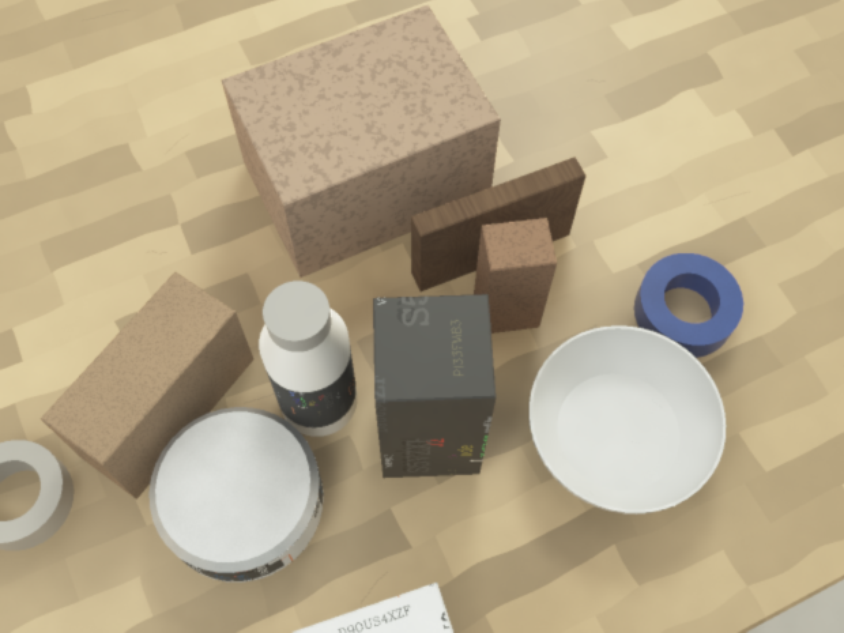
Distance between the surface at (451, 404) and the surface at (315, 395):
85 mm
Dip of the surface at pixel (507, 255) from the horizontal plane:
0°
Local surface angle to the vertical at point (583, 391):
89°
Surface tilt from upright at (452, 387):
90°
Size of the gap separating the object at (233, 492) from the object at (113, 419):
5 mm
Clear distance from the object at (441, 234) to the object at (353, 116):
26 mm
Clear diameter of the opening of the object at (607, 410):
100 mm
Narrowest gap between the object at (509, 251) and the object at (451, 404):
33 mm
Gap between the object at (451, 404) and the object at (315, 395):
13 mm
